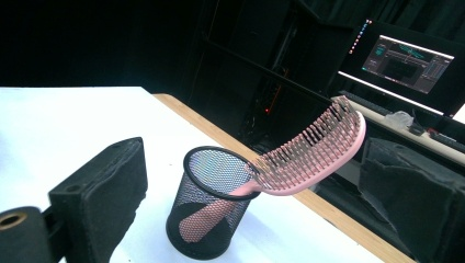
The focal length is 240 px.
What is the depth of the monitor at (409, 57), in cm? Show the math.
Physical span ≈ 36.8 cm
Opposite edges: (397, 99), (418, 32)
Span in pixels = √((418 − 397)² + (99 − 32)²) = 70 px
Depth = focal length × physical span ÷ span in pixels = 240 × 36.8 ÷ 70 = 126.2 cm
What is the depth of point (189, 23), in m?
1.395
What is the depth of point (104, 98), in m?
0.512
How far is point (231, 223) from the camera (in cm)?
25.4
